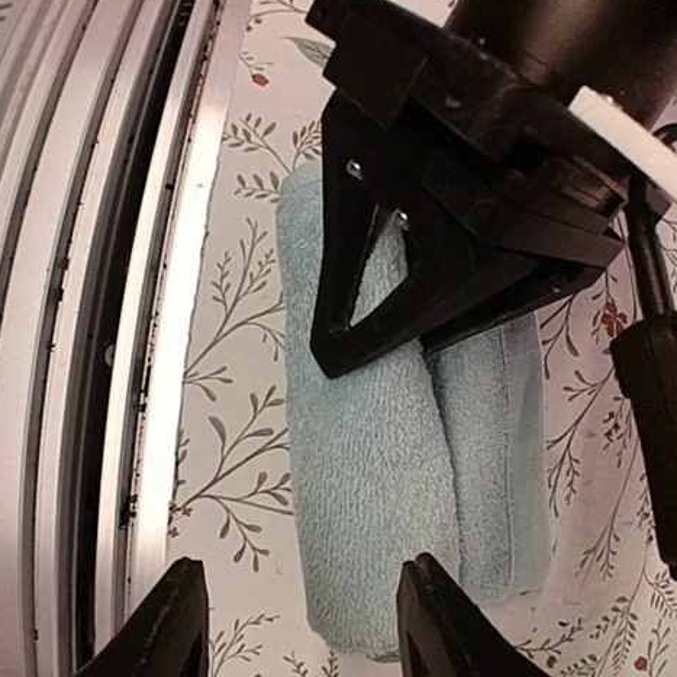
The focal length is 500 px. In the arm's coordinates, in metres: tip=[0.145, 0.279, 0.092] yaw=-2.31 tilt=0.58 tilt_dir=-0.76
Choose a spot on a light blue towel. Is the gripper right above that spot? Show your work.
Light blue towel: at (379, 477)
Going straight down, the gripper lands at: (300, 525)
Offset right in the picture ≈ 0.023 m
Offset up in the picture ≈ 0.015 m
Picture right, in the arm's axes = (cos(yaw), sin(yaw)) = (cos(-2.31), sin(-2.31)) = (-0.674, -0.739)
Picture up, in the arm's axes = (-sin(yaw), cos(yaw)) = (0.739, -0.674)
Move = offset right · picture right + offset up · picture up = 0.023 · (-0.674, -0.739) + 0.015 · (0.739, -0.674) = (-0.004, -0.027) m
Goal = tip + move = (0.145, 0.279) + (-0.004, -0.027) = (0.141, 0.252) m
Length of the move = √((-0.004)² + (-0.027)²) = 0.027 m
Lined up (within 0.02 m)? 0.027 ≥ 0.02, so no
